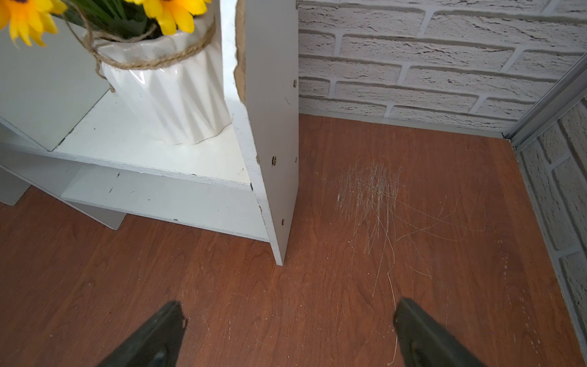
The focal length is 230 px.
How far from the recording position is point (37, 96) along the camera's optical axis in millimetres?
190

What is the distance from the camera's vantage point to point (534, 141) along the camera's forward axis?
473 mm

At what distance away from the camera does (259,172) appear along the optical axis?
0.539 ft

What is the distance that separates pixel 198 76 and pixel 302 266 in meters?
0.307

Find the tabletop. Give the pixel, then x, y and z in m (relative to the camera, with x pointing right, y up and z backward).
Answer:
[417, 201], at (0.233, -0.031, -0.431)

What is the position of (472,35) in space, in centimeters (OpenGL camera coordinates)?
(31.6, 24.3, -40.3)

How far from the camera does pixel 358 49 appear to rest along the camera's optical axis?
1.505 ft

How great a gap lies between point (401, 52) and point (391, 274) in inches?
15.27

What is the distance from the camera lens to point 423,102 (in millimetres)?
515

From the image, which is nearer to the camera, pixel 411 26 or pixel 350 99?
pixel 411 26

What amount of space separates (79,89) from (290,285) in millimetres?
344

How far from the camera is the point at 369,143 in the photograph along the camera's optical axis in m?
0.502

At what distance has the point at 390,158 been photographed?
48.0 cm

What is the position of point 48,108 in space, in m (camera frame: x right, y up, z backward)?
(-0.212, 0.061, -0.198)

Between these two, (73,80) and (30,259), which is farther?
(30,259)

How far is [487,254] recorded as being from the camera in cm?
38.1

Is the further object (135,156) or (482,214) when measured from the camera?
(482,214)

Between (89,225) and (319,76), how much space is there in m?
0.544
